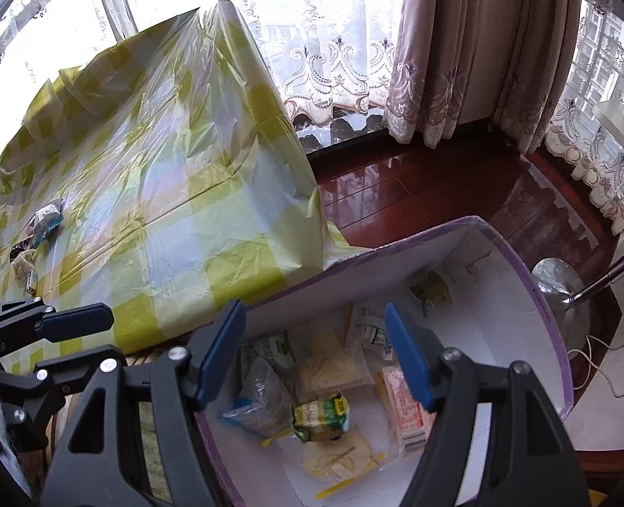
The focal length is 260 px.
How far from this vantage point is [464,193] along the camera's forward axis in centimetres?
99.9

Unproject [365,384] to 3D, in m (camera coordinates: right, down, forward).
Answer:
(0.057, 0.141, 0.246)

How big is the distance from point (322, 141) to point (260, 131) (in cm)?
93.7

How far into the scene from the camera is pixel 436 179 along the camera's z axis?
1.036 metres

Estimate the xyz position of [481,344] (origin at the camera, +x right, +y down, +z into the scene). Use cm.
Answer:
(21.4, 11.9, 26.0)

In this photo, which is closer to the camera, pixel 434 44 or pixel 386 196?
pixel 434 44

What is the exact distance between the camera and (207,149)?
25.6 centimetres

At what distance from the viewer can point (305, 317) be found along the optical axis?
27.9 centimetres

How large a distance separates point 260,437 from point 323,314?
0.162 meters

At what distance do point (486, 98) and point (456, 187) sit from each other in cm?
57.4

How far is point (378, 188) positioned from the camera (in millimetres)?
1036

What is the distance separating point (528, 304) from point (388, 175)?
973mm

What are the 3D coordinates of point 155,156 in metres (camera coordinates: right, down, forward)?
(-0.211, -0.126, 0.280)

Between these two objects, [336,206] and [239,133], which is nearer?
[239,133]

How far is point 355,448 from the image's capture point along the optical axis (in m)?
0.200

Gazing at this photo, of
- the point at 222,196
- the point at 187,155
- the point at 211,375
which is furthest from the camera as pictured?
the point at 187,155

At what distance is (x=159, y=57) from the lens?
365 millimetres

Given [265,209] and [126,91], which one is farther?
[126,91]

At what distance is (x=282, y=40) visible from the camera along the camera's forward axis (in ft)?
2.152

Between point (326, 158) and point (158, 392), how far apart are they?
1192 millimetres

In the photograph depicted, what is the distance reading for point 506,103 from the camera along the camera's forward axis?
0.899 m

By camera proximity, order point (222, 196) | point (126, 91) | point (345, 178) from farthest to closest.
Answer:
point (345, 178)
point (126, 91)
point (222, 196)

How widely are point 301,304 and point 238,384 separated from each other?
11.9cm
